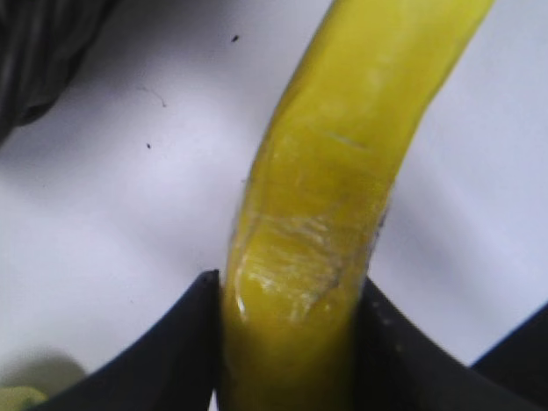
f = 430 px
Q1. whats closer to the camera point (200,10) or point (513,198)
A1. point (200,10)

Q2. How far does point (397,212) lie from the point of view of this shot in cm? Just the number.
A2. 21.0

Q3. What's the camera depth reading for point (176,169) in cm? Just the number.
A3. 18.5

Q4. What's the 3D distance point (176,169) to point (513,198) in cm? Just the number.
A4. 16.5

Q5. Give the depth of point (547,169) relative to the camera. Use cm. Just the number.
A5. 21.9

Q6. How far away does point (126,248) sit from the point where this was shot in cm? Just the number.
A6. 19.0

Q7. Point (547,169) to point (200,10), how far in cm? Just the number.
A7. 18.4

